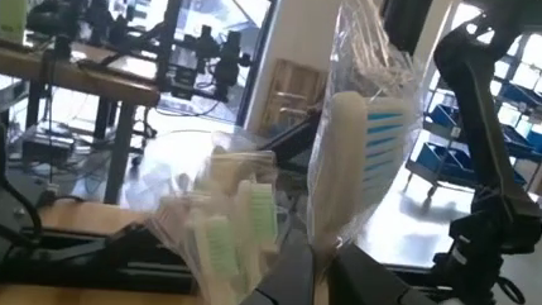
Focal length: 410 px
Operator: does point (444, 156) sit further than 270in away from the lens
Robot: No
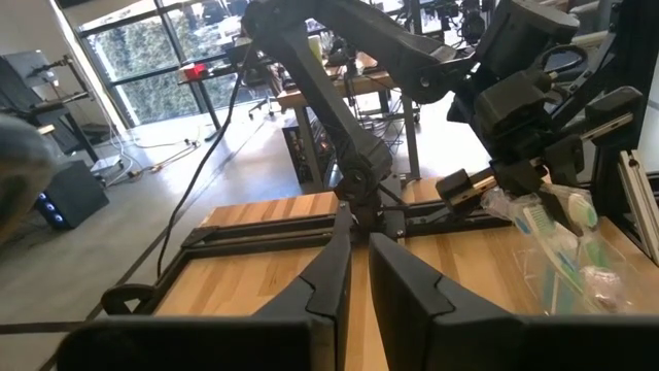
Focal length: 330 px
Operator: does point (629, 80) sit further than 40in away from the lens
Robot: No
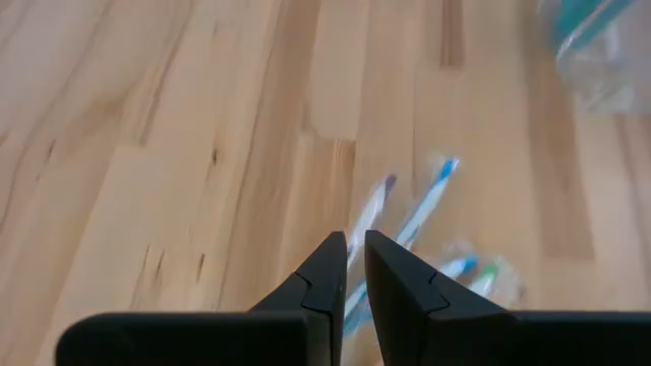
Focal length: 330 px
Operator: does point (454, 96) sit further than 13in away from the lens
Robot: No
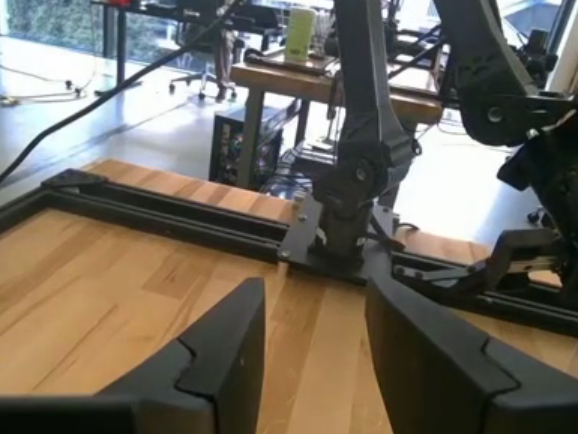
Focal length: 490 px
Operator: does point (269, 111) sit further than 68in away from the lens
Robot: Yes
